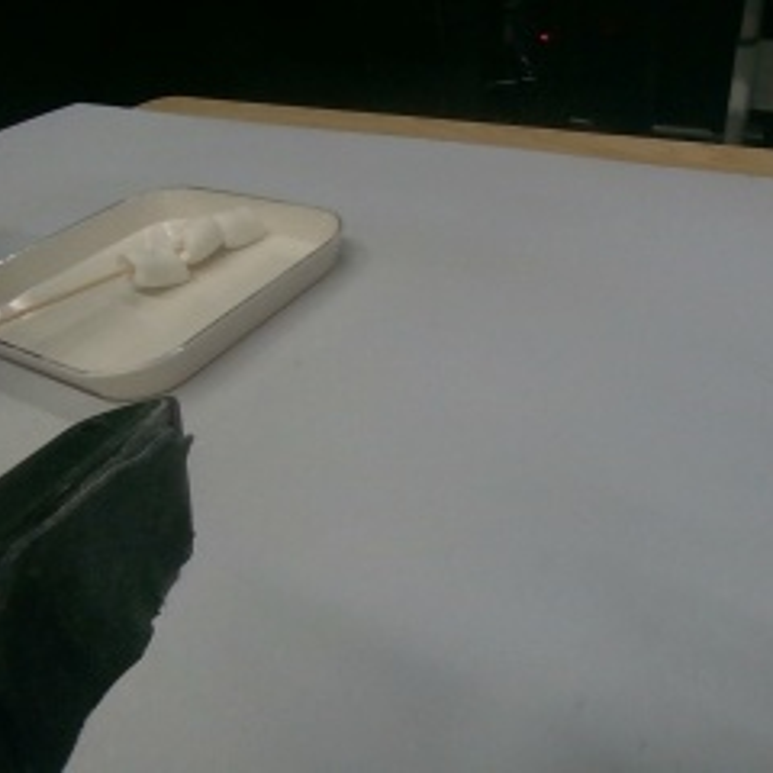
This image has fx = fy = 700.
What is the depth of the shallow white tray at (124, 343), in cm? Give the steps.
Actual span ≈ 15.7 cm
Edge pixels: (11, 360), (321, 209)
Apparent span = √((321 - 11)² + (360 - 209)²) = 345 px
Distance = focal length × actual span / apparent span = 700 × 15.7 / 345 = 31.9 cm
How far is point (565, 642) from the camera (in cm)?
17.7
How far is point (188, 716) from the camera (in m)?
0.171
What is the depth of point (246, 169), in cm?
47.1
